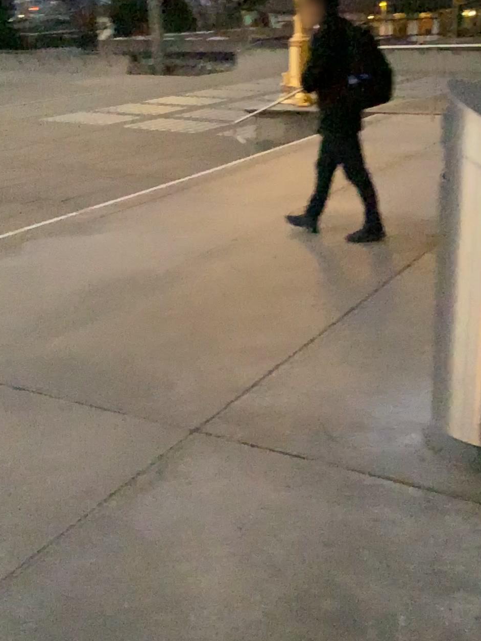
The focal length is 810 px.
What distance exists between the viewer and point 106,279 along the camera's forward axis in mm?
5020

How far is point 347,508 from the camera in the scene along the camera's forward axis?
2630 mm

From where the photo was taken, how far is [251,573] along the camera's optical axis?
7.72 ft

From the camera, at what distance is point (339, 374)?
3582mm

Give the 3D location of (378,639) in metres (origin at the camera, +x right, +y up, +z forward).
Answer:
(0.35, -0.82, 2.08)

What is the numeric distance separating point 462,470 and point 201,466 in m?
0.92

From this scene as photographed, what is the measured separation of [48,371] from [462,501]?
6.66 feet

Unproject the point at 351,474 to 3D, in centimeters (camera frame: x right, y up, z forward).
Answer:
(39, -54, 282)

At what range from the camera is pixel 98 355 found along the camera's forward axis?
12.9 ft

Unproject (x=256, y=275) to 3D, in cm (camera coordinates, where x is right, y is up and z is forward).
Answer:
(9, 27, 490)

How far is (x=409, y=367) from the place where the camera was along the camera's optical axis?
3622 mm

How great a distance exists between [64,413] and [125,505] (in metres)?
0.78

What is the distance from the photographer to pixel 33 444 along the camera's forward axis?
10.4 feet

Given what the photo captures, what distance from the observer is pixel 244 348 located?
3924mm

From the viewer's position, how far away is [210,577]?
235 cm
